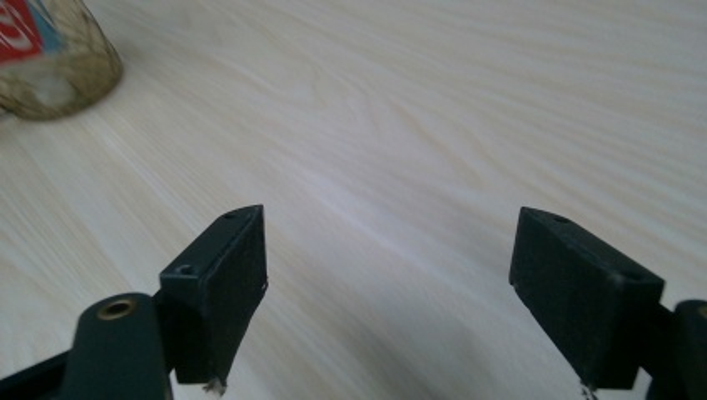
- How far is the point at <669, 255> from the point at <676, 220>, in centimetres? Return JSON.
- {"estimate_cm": 1.8}
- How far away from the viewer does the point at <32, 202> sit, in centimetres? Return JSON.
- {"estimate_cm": 18.3}
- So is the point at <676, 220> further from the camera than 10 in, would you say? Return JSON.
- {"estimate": false}
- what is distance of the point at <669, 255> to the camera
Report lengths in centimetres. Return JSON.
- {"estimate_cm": 13.8}
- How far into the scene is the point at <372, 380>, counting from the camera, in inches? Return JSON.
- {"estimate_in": 4.8}
